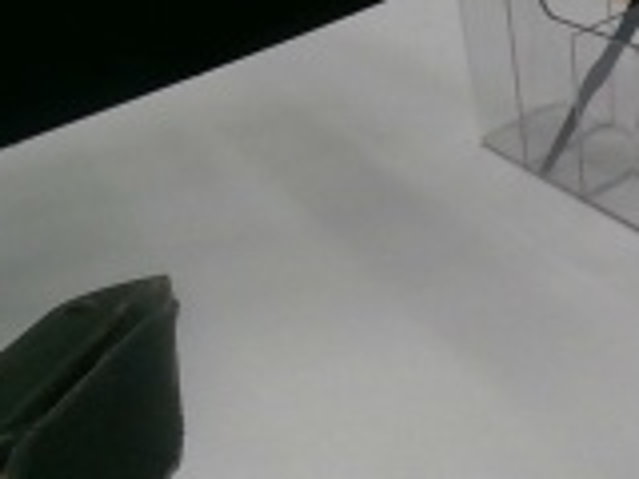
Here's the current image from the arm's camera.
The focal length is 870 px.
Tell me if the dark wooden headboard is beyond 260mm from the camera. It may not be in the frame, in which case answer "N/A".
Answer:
N/A
Verify: the point at (401,389) has smaller depth from the camera than the point at (405,221).
Answer:
yep
Please determine how far apart the point at (413,397) and the holder at (613,77) are. A rough figure will do. It may not be in the frame, in which case answer "N/A".
Answer:
145mm
